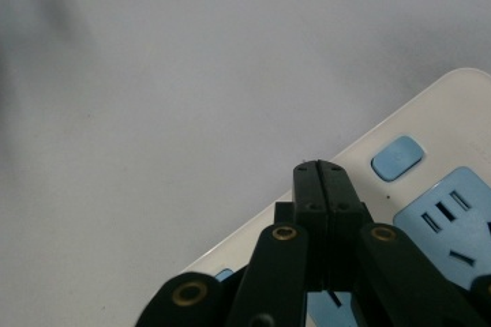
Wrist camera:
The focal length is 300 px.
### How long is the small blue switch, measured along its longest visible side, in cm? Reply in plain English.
About 1.9 centimeters.

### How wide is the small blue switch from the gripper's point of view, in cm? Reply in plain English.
Around 1.2 centimeters, I'd say.

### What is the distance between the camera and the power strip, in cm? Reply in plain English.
Looks like 10.6 centimeters.

